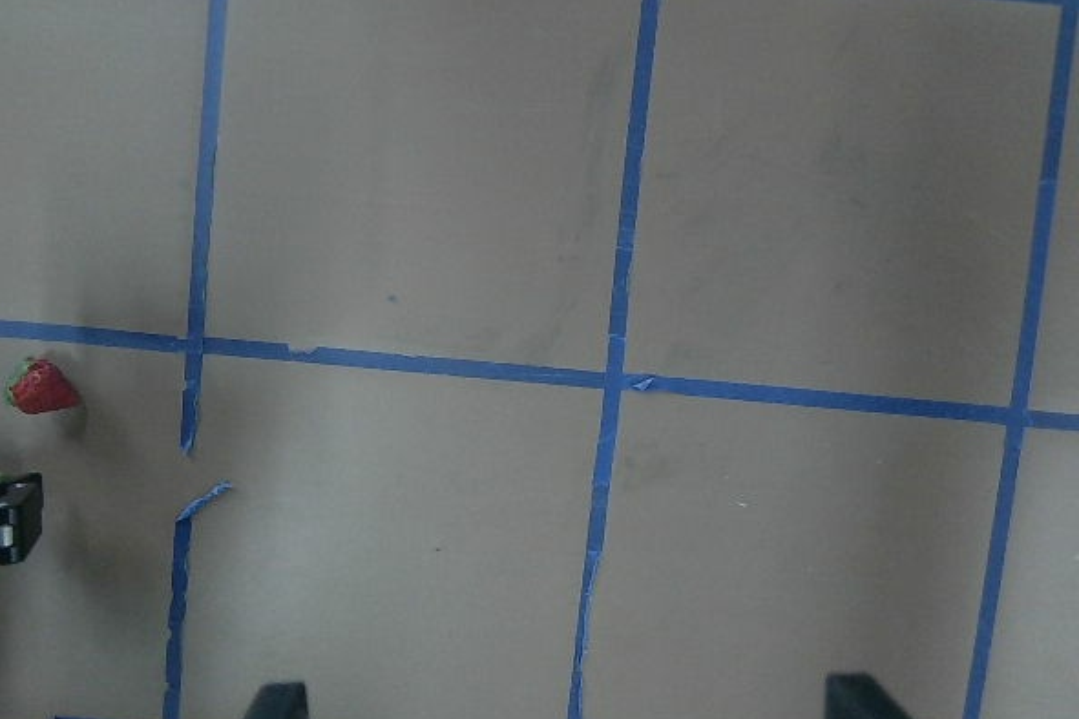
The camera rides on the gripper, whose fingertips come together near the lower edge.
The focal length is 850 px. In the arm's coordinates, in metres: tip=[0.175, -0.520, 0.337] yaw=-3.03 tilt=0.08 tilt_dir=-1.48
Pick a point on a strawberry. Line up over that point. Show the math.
Strawberry: at (39, 389)
Going straight down, the gripper lands at: (524, 479)
Offset right in the image ≈ -0.267 m
Offset up in the image ≈ 0.058 m
Image right, in the arm's axes = (cos(yaw), sin(yaw)) = (cos(-3.03), sin(-3.03)) = (-0.994, -0.111)
Image up, in the arm's axes = (-sin(yaw), cos(yaw)) = (0.111, -0.994)
Move = offset right · image right + offset up · image up = -0.267 · (-0.994, -0.111) + 0.058 · (0.111, -0.994) = (0.272, -0.028) m
Goal = tip + move = (0.175, -0.520) + (0.272, -0.028) = (0.447, -0.548) m
Length of the move = √(0.272² + (-0.028)²) = 0.273 m
Lined up already (within 0.02 m)? 0.273 ≥ 0.02, so no
